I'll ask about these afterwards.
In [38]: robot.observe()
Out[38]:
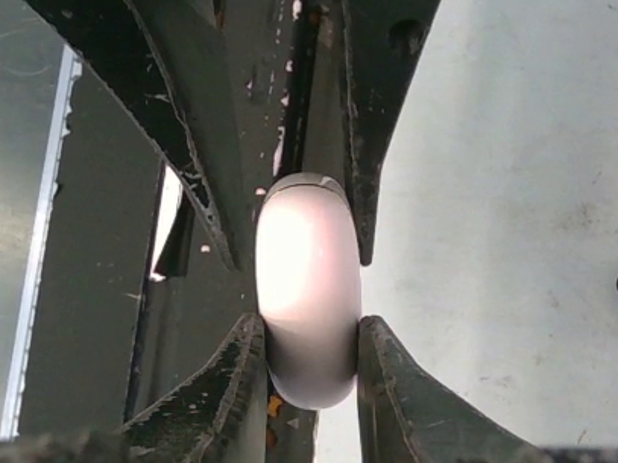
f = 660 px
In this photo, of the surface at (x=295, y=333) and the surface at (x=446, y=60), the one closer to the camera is the surface at (x=295, y=333).
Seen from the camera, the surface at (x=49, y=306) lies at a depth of 33.5 cm.
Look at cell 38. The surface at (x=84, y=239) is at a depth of 33.6 cm.
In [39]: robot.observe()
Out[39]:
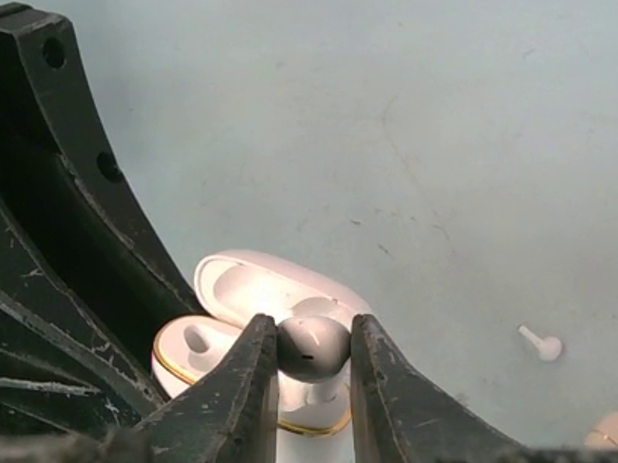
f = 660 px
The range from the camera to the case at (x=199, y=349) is 17.0 cm.
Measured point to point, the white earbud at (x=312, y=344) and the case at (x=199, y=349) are 4.0 cm apart.
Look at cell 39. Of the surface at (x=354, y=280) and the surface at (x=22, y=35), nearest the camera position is the surface at (x=22, y=35).
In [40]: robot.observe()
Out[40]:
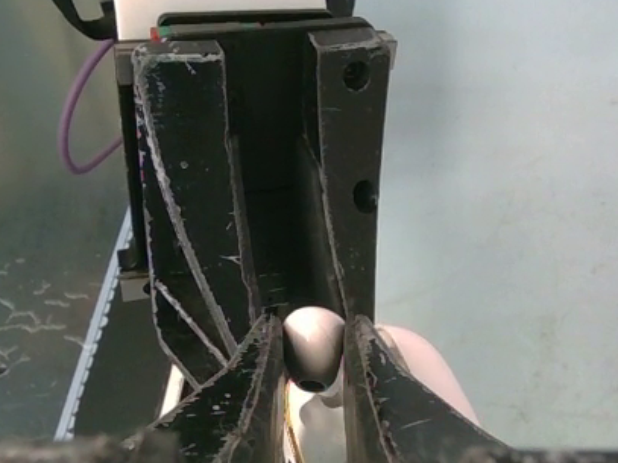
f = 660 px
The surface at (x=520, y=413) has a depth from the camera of 42.4 cm.
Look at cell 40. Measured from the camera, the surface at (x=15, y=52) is 67.4 cm away.
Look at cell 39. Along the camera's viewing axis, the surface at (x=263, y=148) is 53.2 cm out.
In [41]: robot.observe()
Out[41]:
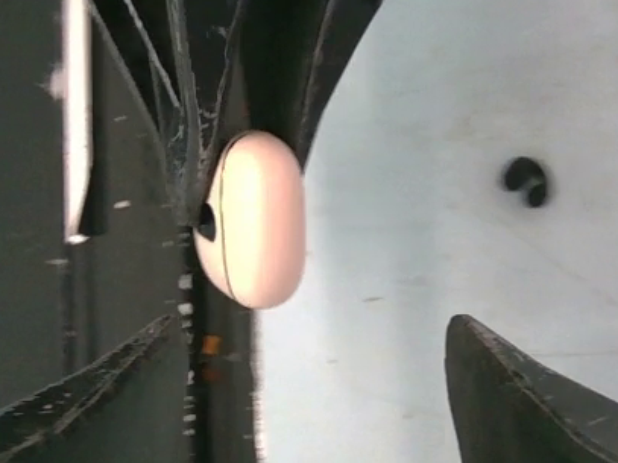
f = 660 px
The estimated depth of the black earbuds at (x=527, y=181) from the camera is 31.8 cm.
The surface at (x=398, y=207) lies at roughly 32.5 cm from the camera.
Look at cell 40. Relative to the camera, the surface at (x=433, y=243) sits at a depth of 50.2 cm.
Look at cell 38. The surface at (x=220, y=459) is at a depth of 7.6 cm.
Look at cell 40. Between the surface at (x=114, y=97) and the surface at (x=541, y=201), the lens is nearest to the surface at (x=541, y=201).
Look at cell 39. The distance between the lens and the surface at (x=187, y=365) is 16.0 cm.
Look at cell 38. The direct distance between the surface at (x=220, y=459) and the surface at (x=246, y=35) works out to 29.0 cm.
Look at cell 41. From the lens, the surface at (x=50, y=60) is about 33.6 cm away.
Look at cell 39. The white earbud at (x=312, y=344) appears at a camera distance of 14.3 cm.
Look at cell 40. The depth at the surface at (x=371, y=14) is 65.6 cm.
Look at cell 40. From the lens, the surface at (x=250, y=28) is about 17.3 cm away.
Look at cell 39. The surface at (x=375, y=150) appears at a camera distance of 53.7 cm.
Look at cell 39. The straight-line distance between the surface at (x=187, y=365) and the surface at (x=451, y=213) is 37.9 cm.
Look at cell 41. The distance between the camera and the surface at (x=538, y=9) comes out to 33.3 cm.
